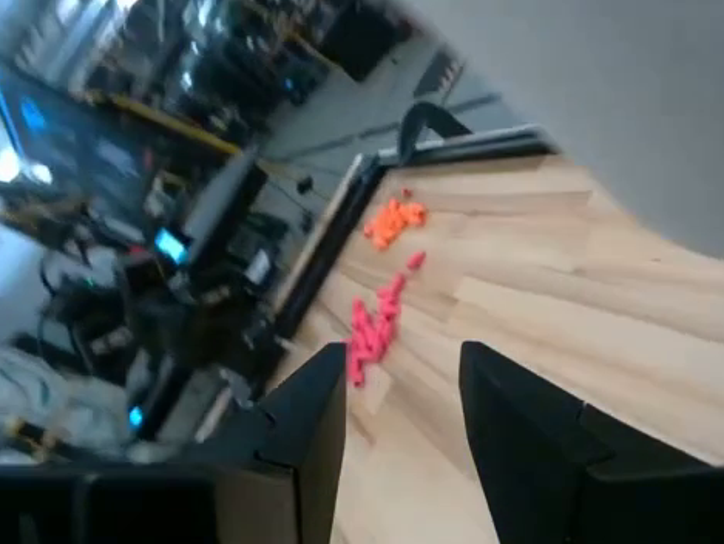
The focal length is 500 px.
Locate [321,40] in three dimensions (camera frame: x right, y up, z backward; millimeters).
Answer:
(-306, 1763, -3822)

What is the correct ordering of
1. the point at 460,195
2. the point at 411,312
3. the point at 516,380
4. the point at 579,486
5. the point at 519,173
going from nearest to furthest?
the point at 579,486
the point at 516,380
the point at 519,173
the point at 411,312
the point at 460,195

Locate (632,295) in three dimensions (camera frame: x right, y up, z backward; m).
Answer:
(0.172, -0.015, -0.318)

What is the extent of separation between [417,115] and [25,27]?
4.171 meters

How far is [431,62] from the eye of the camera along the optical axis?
3.156m

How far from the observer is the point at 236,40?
13.552 ft

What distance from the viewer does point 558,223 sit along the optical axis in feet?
1.344

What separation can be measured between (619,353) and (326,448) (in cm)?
28.2

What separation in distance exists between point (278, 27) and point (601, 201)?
4354 mm

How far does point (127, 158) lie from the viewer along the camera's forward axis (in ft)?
3.779

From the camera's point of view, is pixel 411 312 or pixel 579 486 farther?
pixel 411 312

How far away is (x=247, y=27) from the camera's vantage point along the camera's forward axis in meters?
4.115

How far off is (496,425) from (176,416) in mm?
1120

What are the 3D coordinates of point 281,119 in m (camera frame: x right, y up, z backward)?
(-0.718, 1.360, -4.488)

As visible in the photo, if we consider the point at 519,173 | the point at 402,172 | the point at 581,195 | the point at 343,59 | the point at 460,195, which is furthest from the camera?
the point at 343,59

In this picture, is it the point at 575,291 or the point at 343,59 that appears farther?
the point at 343,59

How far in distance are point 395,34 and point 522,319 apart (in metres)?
3.723

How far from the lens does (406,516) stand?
0.383m

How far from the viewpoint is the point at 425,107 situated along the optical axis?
696 millimetres

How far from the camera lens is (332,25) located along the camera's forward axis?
374.9 cm

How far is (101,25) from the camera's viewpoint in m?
3.796

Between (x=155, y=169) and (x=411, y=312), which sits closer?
(x=411, y=312)

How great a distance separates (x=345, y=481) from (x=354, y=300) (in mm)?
242
